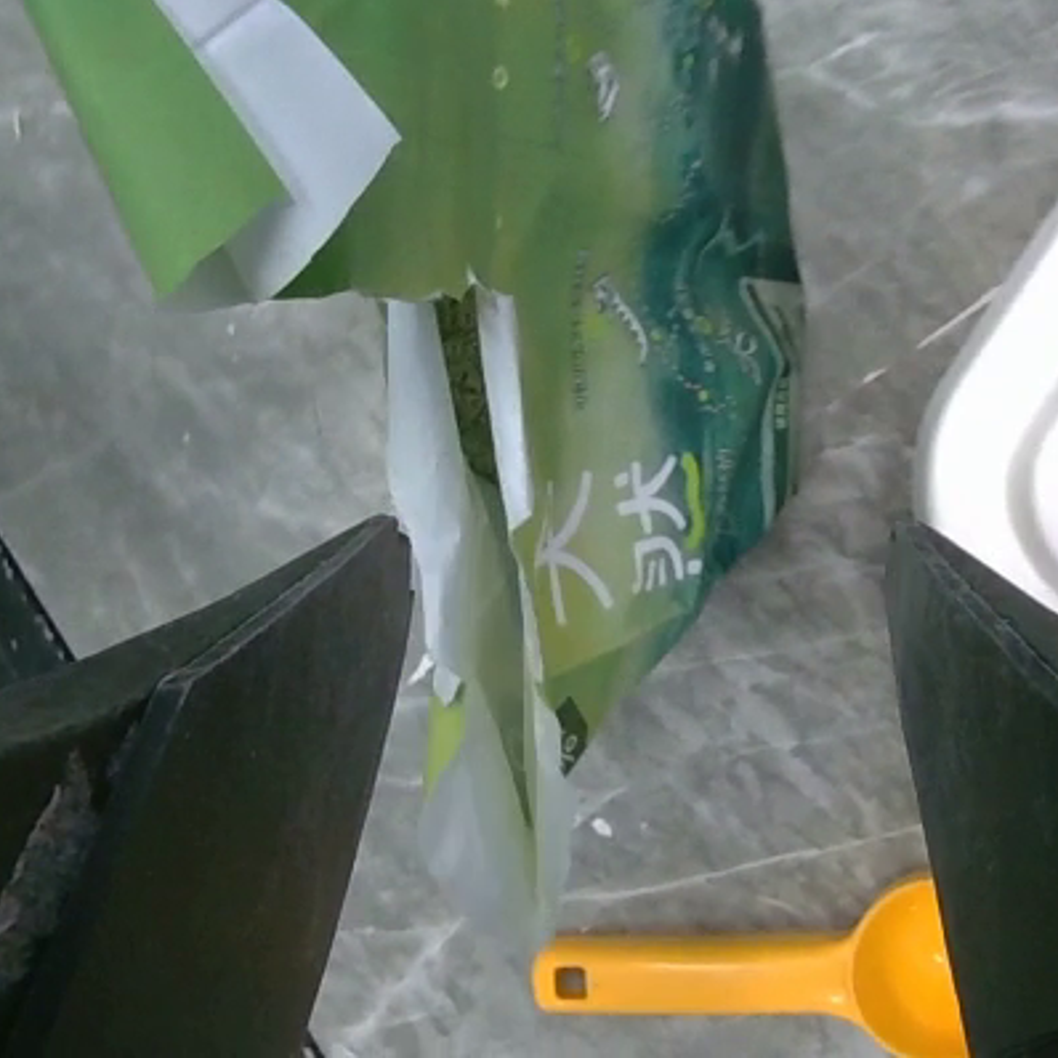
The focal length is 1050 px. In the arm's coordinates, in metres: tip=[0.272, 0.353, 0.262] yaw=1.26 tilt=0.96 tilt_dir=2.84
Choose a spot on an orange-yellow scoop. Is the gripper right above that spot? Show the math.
Orange-yellow scoop: at (883, 979)
Going straight down, the gripper lands at: (672, 525)
Offset right in the image ≈ 0.067 m
Offset up in the image ≈ -0.156 m
Image right, in the arm's axes = (cos(yaw), sin(yaw)) = (cos(1.26), sin(1.26)) = (0.306, 0.952)
Image up, in the arm's axes = (-sin(yaw), cos(yaw)) = (-0.952, 0.306)
Move = offset right · image right + offset up · image up = 0.067 · (0.306, 0.952) + (-0.156) · (-0.952, 0.306) = (0.169, 0.016) m
Target = tip + move = (0.272, 0.353) + (0.169, 0.016) = (0.441, 0.369) m
Length of the move = √(0.169² + 0.016²) = 0.170 m
Lined up (within 0.02 m)? 0.170 ≥ 0.02, so no
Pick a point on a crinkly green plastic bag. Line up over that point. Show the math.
Crinkly green plastic bag: at (445, 22)
Going straight down, the gripper lands at: (672, 525)
Offset right in the image ≈ -0.030 m
Offset up in the image ≈ 0.078 m
Image right, in the arm's axes = (cos(yaw), sin(yaw)) = (cos(1.26), sin(1.26)) = (0.306, 0.952)
Image up, in the arm's axes = (-sin(yaw), cos(yaw)) = (-0.952, 0.306)
Move = offset right · image right + offset up · image up = -0.030 · (0.306, 0.952) + 0.078 · (-0.952, 0.306) = (-0.083, -0.005) m
Target = tip + move = (0.272, 0.353) + (-0.083, -0.005) = (0.189, 0.348) m
Length of the move = √((-0.083)² + (-0.005)²) = 0.083 m
Lined up before the move (within 0.02 m)? 0.083 ≥ 0.02, so no
